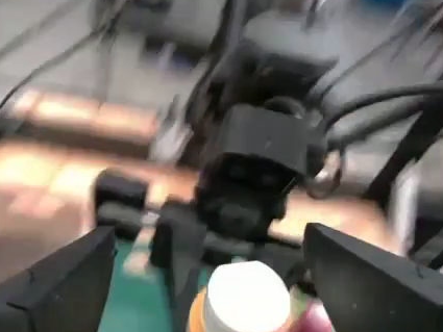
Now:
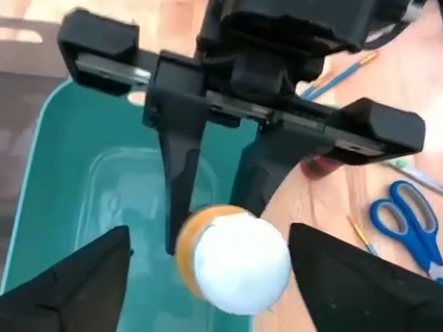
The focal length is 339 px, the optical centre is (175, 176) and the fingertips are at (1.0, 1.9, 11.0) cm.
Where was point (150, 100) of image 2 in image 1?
[159, 231]
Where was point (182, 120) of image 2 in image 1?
[185, 243]
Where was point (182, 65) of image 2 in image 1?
[182, 206]
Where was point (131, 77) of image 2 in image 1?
[141, 220]
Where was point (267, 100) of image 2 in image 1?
[249, 234]
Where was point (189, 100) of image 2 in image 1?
[190, 226]
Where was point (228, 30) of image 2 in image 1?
[215, 177]
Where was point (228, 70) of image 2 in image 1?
[217, 210]
